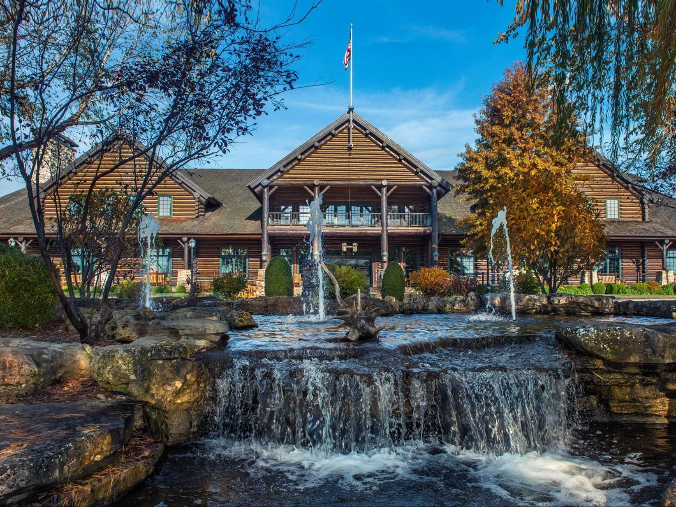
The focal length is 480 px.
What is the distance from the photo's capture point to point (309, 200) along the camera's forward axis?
91.3 feet

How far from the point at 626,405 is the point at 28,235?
27794mm

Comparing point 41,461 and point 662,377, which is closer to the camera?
point 41,461

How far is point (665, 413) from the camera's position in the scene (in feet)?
19.1

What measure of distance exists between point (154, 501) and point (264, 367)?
2049 mm

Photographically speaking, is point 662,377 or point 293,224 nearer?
point 662,377

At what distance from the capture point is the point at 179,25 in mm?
7407

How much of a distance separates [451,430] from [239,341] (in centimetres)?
367

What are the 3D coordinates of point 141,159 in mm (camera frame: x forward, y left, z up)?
(20962, 8517, 4092)

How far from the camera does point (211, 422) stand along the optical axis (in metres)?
5.71

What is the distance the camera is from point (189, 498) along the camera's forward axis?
4.09m

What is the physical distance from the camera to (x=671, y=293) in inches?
974

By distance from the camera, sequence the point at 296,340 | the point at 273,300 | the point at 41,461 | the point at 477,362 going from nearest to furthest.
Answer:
1. the point at 41,461
2. the point at 477,362
3. the point at 296,340
4. the point at 273,300

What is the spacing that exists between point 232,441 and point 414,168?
22.1 m

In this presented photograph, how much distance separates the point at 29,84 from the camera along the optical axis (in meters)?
7.72

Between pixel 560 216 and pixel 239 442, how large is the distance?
11.1 metres

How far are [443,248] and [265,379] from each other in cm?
2372

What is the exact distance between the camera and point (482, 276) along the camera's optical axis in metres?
27.8

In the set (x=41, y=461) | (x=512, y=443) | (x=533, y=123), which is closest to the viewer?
(x=41, y=461)

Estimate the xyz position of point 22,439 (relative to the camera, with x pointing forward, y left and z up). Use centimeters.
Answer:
(392, 254, -150)

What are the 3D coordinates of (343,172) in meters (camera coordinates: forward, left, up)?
(26.13, -0.29, 4.45)

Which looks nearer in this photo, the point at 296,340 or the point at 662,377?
the point at 662,377

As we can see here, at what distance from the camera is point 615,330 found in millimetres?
6021
